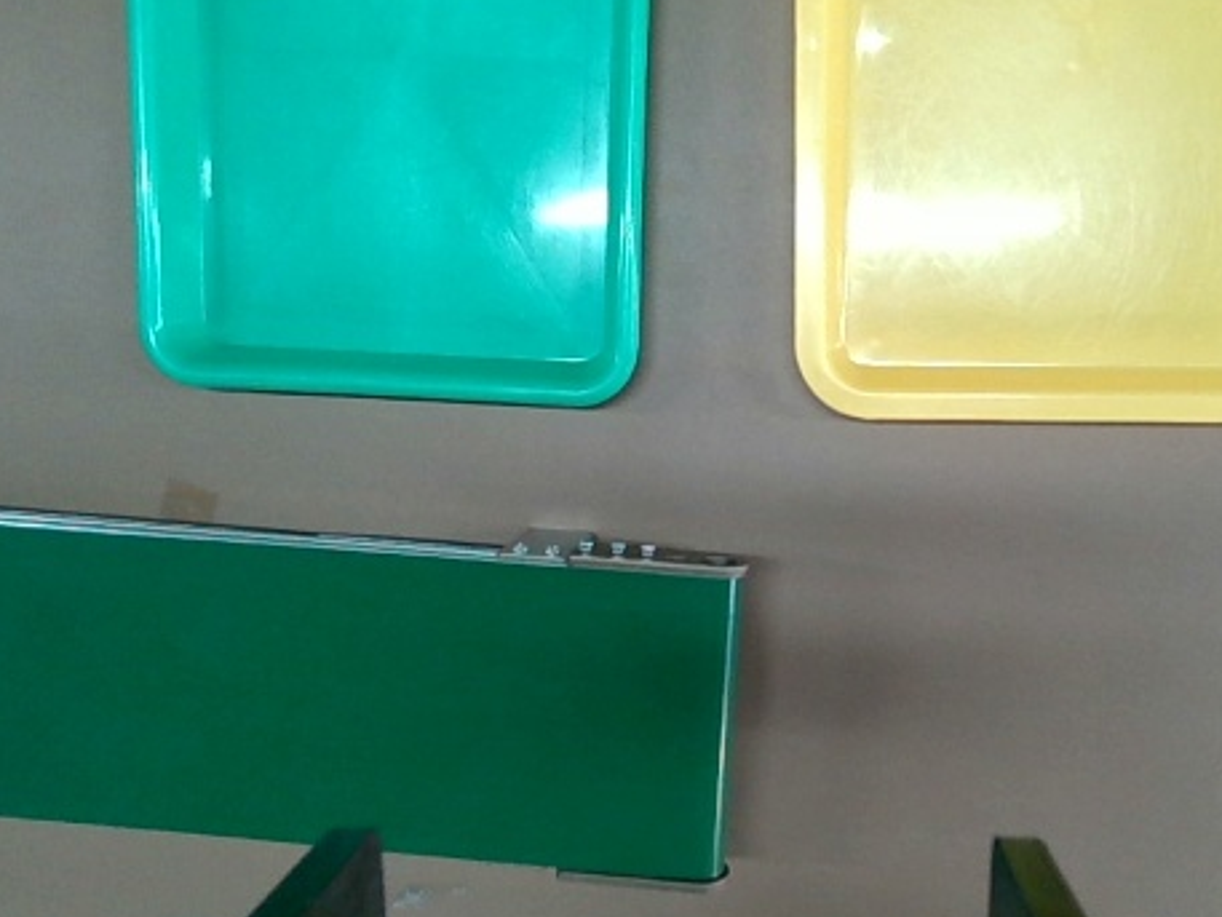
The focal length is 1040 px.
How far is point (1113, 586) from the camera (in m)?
0.53
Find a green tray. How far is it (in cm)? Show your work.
Location: (389, 33)
Endpoints: (135, 122), (643, 122)
Size in pixels = 643 - 135 = 508 px
Actual size ~ 25.1 cm
Depth = focal length * actual size / size in pixels = 1040 * 25.1 / 508 = 51.4 cm
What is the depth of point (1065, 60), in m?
0.50
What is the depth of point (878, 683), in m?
0.55
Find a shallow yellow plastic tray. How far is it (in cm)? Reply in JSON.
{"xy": [1089, 60], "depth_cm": 49.5}
